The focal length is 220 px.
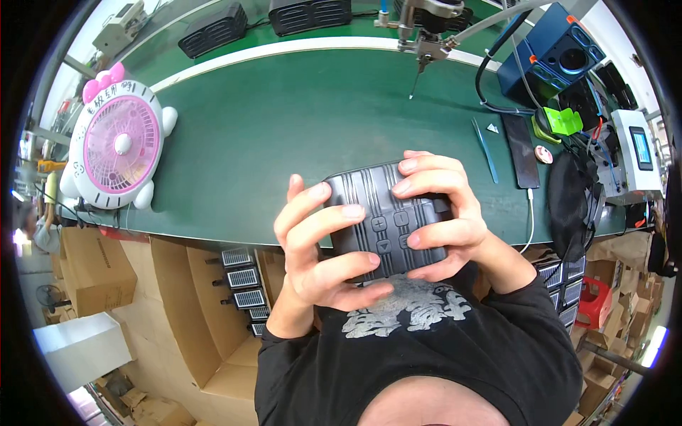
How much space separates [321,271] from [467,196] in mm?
117

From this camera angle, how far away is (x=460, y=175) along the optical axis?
5.70 inches

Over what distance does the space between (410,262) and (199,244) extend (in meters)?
0.882

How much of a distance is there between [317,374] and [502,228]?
1.245 ft

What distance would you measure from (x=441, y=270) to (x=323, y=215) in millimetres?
108

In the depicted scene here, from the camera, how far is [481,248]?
0.228 metres

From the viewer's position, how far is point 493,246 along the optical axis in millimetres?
236

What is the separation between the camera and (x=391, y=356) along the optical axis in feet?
0.671

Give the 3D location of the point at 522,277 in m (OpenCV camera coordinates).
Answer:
(0.259, 0.097, 0.240)

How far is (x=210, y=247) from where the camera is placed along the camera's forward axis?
0.795m

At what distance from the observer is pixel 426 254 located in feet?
0.512

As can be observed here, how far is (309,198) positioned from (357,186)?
4.4cm

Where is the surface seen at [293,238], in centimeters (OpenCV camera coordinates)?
(-3.5, 1.6, 13.6)

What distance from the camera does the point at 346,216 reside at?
127 millimetres

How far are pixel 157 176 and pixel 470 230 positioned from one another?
1.884 feet

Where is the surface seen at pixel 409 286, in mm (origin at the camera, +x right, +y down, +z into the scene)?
(112, 136, 381)

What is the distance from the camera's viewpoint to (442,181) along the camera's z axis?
14.0cm

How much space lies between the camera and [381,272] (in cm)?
15.9
